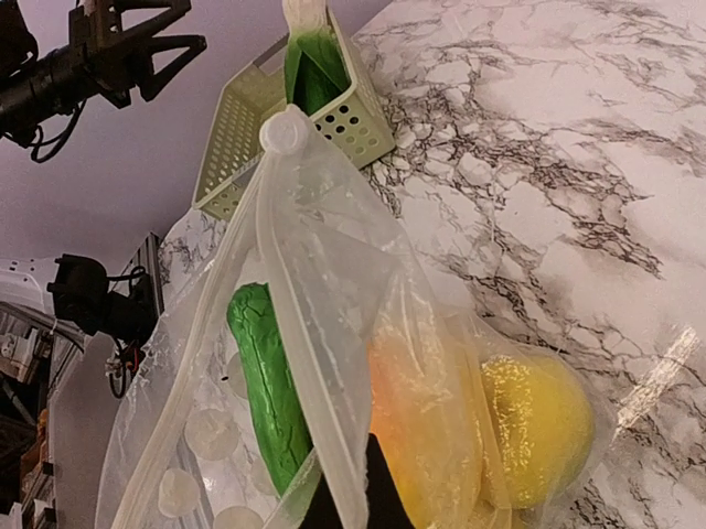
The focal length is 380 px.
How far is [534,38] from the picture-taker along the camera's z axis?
311 millimetres

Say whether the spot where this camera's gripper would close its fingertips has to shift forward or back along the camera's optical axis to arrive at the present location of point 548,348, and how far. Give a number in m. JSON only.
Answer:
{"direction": "forward", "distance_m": 0.102}

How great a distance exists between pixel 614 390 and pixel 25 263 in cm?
60.3

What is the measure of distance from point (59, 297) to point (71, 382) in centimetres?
40.3

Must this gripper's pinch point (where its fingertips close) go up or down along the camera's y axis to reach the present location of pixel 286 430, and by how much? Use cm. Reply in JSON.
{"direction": "down", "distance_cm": 2.2}

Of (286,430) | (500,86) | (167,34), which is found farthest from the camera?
(167,34)

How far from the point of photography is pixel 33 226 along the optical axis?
1.825 feet

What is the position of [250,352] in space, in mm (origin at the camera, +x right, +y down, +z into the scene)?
(-42, 41, 164)

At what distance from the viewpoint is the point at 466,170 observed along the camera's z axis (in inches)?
11.49

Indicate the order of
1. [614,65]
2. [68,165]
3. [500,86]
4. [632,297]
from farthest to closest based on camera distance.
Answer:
[68,165] → [500,86] → [614,65] → [632,297]

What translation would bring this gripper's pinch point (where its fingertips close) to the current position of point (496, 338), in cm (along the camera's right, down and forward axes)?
(9.3, -0.4, 12.5)

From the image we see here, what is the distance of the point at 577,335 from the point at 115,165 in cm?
69.5

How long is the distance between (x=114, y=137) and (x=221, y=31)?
254 millimetres

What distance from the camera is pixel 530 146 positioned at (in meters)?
0.264

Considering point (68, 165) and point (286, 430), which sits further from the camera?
point (68, 165)

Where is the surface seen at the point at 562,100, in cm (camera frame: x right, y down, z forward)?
(18.1, -13.3, 26.2)

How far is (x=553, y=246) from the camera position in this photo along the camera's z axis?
0.727 ft

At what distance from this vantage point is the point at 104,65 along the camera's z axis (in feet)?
0.748

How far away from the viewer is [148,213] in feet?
2.134

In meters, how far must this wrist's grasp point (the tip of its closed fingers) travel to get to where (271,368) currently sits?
0.074

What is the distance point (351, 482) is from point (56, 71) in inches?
14.07

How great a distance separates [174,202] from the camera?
663 millimetres

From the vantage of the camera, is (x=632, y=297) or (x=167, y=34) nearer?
(x=632, y=297)

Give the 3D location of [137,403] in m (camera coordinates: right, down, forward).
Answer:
(-0.273, 0.189, 0.428)

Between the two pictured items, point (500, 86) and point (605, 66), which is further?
point (500, 86)

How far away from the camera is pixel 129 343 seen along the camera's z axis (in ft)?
1.574

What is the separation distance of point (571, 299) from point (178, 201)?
26.02 inches
